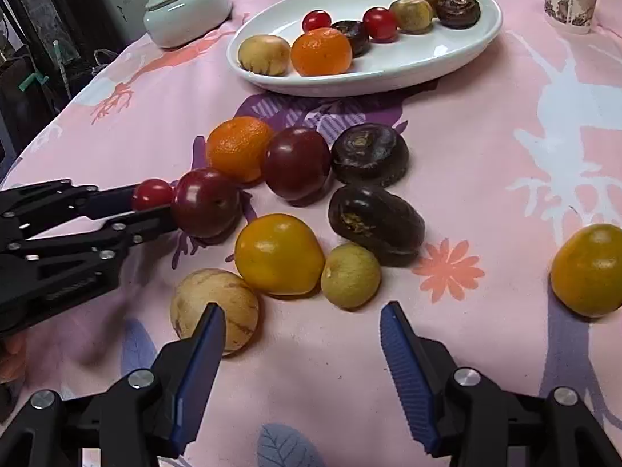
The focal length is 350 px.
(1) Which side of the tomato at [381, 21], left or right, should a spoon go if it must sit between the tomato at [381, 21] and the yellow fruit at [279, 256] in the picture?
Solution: left
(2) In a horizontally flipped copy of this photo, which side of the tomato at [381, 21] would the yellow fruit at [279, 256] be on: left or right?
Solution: right
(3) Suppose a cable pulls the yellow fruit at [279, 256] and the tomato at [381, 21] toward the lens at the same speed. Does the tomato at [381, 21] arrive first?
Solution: no
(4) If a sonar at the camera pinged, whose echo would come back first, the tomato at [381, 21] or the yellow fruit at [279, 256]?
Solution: the yellow fruit
